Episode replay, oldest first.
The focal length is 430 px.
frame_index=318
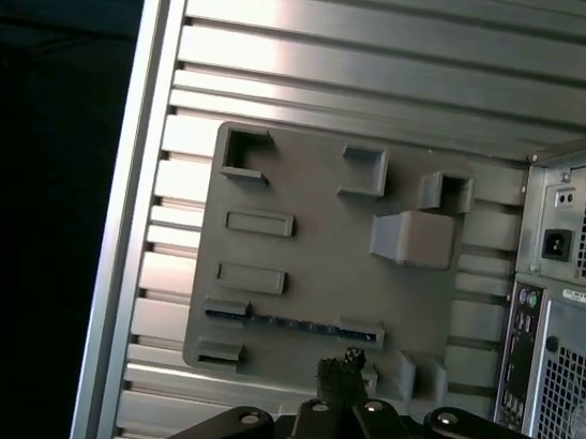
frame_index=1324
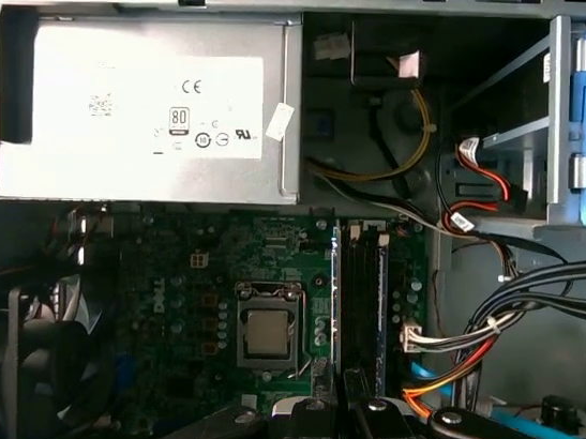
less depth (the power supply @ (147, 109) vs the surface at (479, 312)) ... power supply @ (147, 109)
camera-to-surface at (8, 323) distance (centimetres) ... 19
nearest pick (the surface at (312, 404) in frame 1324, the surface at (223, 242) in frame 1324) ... surface at (312, 404) in frame 1324
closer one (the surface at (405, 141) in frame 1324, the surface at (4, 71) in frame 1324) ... surface at (4, 71) in frame 1324
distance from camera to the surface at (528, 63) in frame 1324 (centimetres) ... 20
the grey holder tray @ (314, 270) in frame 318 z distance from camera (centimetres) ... 36
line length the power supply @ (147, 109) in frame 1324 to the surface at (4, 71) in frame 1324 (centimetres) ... 6
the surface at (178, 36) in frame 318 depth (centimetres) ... 37
